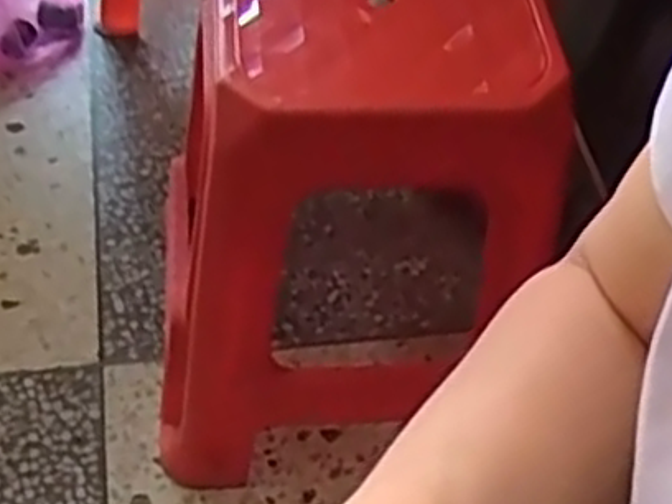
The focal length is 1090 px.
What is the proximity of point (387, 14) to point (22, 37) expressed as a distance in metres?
0.731

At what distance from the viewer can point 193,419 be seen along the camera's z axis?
1.055m

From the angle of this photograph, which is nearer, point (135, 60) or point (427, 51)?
point (427, 51)

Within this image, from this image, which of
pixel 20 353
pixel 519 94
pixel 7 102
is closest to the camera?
pixel 519 94

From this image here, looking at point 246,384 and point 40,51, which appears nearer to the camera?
point 246,384

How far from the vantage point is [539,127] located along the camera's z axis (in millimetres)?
865

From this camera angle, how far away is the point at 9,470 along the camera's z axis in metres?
1.074

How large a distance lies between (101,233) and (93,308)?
11.0cm

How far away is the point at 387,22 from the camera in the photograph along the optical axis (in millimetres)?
919

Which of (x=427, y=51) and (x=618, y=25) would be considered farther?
(x=618, y=25)

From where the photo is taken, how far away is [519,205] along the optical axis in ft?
2.913

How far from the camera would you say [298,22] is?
35.06 inches

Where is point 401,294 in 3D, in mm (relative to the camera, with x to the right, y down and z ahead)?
(76, 49, 1275)

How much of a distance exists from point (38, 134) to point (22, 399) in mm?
387

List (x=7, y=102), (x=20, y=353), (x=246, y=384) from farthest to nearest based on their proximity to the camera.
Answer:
(x=7, y=102) → (x=20, y=353) → (x=246, y=384)

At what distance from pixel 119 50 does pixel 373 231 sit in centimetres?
45.1

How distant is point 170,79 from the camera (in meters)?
1.494

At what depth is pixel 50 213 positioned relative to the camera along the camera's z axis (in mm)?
1285

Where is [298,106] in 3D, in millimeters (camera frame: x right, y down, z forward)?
(-28, -112, 830)

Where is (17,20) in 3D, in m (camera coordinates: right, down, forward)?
(-0.438, -0.318, 1.466)

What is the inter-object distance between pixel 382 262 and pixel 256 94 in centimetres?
50.9

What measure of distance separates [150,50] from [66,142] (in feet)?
0.768

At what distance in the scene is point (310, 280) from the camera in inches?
50.16
